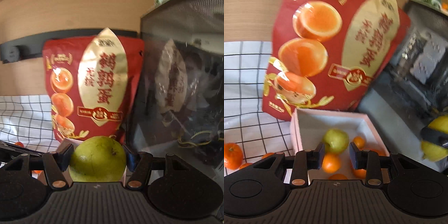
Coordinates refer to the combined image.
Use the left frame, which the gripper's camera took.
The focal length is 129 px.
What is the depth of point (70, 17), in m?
0.31
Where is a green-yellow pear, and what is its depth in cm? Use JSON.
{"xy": [98, 160], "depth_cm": 10.1}
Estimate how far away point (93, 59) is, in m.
0.29
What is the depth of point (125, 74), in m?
0.29
